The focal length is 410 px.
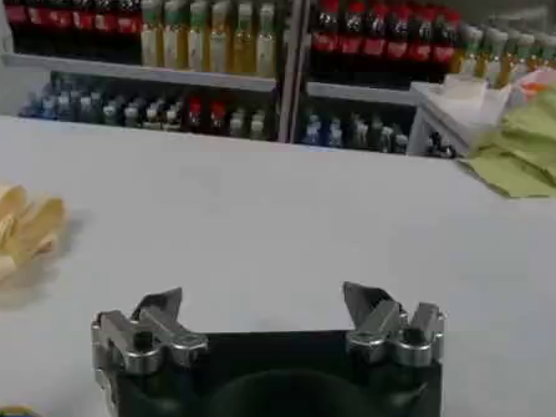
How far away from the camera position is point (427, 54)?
126.3cm

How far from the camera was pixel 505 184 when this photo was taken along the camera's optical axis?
564 mm

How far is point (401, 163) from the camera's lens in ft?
1.961

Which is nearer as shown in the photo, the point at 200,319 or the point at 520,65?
the point at 200,319

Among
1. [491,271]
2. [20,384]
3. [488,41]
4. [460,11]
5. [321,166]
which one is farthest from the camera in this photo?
[460,11]

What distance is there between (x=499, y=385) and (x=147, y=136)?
1.647 ft

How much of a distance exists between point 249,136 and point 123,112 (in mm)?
443

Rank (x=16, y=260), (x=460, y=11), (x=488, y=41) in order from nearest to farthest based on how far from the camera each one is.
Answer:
(x=16, y=260), (x=488, y=41), (x=460, y=11)

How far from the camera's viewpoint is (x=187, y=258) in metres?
0.352

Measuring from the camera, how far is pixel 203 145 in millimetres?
576

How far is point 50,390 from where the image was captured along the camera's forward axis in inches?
9.01

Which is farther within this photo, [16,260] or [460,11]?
[460,11]

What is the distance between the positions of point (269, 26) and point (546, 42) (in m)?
0.824

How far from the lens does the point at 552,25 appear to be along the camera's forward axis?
4.945 feet

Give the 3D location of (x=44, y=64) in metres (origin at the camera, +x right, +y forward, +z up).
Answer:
(-0.750, 1.270, 0.462)

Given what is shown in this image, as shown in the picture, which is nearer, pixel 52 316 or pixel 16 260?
pixel 52 316

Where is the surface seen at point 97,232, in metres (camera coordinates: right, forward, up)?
(-0.166, 0.369, -0.022)

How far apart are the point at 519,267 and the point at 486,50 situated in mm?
1088

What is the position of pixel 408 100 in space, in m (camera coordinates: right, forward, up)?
(0.400, 1.290, 0.333)

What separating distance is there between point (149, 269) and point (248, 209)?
0.137m

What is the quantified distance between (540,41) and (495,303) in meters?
1.221

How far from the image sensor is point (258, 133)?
1378 mm

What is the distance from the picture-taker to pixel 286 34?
1145 mm
